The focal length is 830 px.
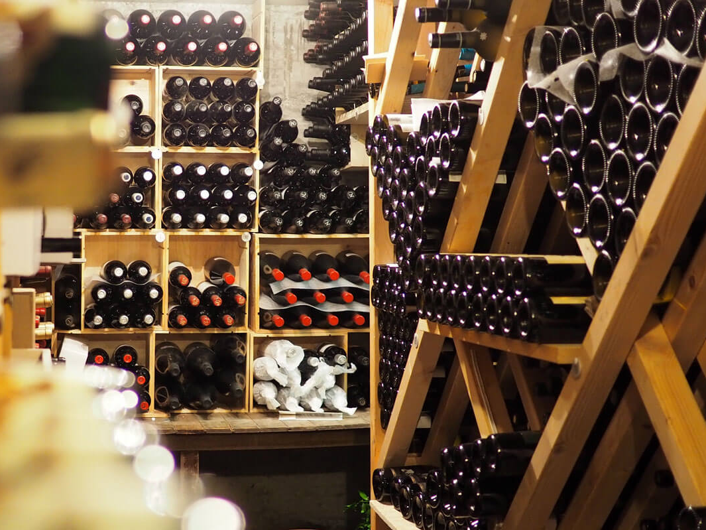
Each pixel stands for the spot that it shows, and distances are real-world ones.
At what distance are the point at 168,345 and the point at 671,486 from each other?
346cm

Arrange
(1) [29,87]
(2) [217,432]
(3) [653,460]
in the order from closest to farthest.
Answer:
(1) [29,87], (3) [653,460], (2) [217,432]

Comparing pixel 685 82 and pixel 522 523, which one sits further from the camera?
pixel 522 523

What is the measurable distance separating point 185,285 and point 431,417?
218cm

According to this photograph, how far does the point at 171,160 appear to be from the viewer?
5029mm

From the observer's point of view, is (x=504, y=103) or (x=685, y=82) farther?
(x=504, y=103)

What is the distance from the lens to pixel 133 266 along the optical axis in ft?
15.6

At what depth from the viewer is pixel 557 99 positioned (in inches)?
75.0

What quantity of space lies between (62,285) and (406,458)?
8.14 feet

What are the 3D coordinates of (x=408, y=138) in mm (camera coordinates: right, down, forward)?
(181, -413, 2706)

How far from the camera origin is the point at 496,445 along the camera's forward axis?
218 cm

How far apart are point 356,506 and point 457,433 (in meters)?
1.73

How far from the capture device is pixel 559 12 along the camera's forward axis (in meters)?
2.09

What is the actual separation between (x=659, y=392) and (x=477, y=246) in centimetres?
101

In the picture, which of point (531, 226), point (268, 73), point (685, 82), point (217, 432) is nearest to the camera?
point (685, 82)

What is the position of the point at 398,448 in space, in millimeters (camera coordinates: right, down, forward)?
(169, 677, 3069)

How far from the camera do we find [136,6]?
5.11 m

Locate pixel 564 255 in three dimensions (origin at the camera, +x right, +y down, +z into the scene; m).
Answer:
(0.57, -0.03, 2.26)

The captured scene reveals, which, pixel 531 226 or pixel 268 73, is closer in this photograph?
pixel 531 226

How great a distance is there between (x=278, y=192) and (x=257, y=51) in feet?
2.73

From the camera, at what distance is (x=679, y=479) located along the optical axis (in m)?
1.59

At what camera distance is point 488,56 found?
241 centimetres

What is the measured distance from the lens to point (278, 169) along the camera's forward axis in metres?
5.00
